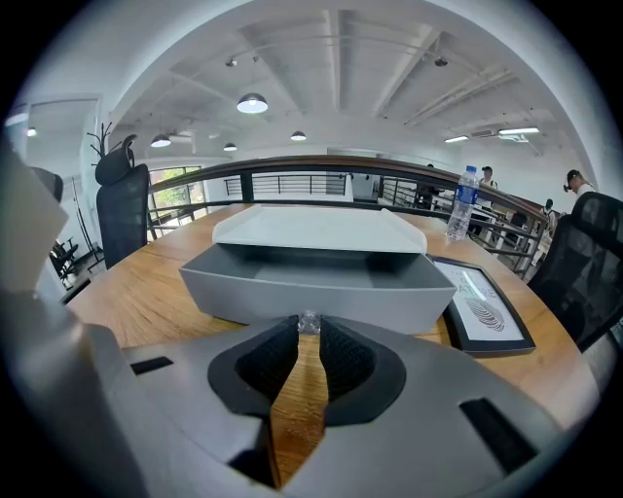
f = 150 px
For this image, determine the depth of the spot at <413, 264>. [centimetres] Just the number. 15.8
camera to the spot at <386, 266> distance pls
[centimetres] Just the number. 20.9
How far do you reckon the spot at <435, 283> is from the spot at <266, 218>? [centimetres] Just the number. 23.7
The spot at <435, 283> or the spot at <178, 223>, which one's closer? spot at <435, 283>
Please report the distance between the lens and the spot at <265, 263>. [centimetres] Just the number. 21.6
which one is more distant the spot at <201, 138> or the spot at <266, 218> spot at <201, 138>
